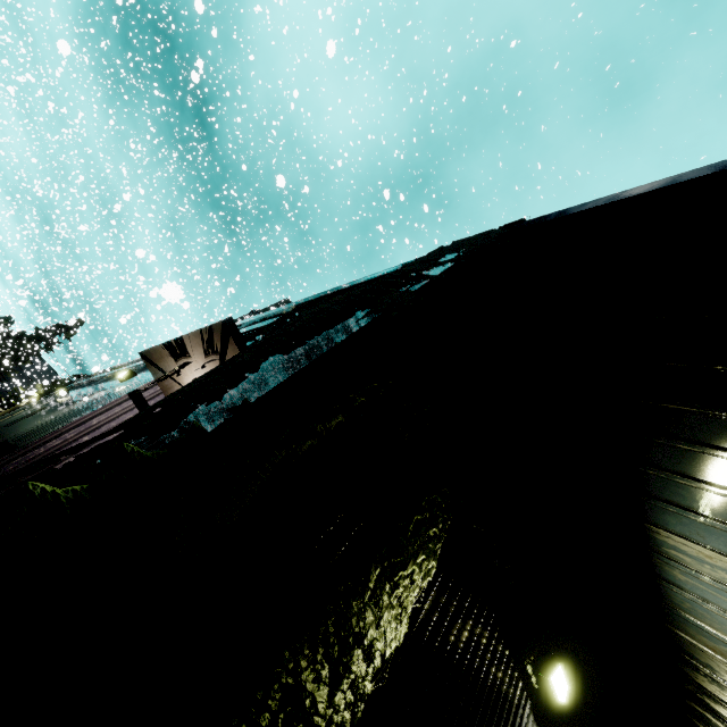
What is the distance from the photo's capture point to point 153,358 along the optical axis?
5602 millimetres

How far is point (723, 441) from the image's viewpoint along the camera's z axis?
3381 mm

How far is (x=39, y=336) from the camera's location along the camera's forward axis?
53.4m

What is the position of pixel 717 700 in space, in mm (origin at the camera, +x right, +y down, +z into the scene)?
(4879, 4644, 5012)

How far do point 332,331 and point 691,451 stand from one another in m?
3.89

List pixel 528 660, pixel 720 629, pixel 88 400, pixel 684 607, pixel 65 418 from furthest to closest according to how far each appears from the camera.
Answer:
pixel 88 400 > pixel 65 418 > pixel 684 607 > pixel 720 629 > pixel 528 660

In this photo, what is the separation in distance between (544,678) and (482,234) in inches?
192

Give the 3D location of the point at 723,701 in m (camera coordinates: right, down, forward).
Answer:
(4.88, 4.59, 4.93)

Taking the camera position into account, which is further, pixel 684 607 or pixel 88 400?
pixel 88 400

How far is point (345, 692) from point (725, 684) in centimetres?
613

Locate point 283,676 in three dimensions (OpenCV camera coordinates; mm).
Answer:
(-360, 1408, 1636)

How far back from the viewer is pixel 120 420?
18.6ft

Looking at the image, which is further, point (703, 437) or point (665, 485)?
point (665, 485)

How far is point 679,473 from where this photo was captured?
388 cm

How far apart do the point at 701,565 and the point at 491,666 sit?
2.92 meters

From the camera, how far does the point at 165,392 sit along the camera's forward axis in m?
6.05

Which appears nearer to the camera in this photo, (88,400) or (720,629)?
(720,629)

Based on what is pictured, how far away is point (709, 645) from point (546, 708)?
8.06ft

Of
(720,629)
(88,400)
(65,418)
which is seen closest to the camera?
(720,629)

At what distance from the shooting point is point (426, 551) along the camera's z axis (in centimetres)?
248

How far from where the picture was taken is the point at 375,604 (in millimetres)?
2033

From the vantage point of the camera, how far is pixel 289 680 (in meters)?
1.64

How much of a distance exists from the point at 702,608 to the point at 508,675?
2935 mm
